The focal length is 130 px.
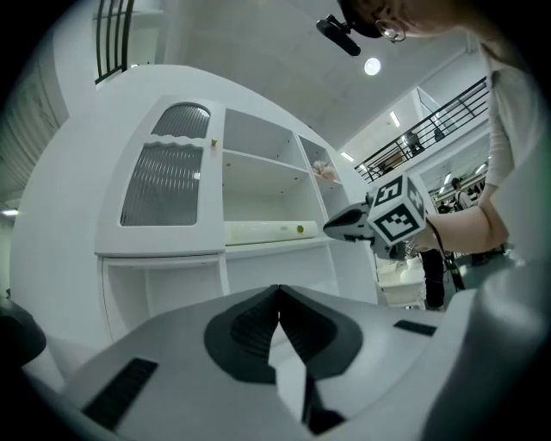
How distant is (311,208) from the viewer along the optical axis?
0.551 metres

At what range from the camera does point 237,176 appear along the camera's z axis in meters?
0.491

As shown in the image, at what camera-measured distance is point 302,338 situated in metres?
0.073

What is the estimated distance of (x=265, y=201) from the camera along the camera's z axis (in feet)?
2.172

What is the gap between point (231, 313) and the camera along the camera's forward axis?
0.209 ft

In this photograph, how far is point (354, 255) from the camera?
641 mm

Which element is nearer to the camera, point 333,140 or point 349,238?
point 349,238

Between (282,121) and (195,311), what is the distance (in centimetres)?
154.5

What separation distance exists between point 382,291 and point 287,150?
1.394 meters

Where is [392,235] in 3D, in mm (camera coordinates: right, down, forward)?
(176, 23, 159)

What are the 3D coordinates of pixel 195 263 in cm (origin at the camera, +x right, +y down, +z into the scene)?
(-16.8, 8.8, 23.6)

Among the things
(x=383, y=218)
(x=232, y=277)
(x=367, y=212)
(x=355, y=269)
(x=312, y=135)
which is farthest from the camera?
(x=312, y=135)

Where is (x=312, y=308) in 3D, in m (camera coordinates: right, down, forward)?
(0.022, 0.053, 0.068)

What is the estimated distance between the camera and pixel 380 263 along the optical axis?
1154 millimetres

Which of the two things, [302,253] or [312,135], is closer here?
[302,253]

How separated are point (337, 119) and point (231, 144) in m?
4.914

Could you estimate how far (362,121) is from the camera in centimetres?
342.9

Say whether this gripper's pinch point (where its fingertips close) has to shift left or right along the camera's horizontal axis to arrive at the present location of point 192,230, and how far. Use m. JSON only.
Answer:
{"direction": "left", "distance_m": 0.181}

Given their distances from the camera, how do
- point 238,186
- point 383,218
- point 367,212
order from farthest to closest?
1. point 238,186
2. point 367,212
3. point 383,218

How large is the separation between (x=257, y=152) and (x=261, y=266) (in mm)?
640

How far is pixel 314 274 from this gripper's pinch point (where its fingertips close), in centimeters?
63.0

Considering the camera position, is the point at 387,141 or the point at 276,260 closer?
the point at 276,260

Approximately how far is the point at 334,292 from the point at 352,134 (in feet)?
17.678

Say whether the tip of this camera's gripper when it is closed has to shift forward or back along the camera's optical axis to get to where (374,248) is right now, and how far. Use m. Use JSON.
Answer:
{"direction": "forward", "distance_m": 0.097}

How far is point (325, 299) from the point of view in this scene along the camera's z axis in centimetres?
7.9

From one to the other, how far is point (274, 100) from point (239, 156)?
14.134 ft

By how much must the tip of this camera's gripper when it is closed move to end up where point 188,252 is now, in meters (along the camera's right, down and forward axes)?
(-0.182, 0.011, 0.115)
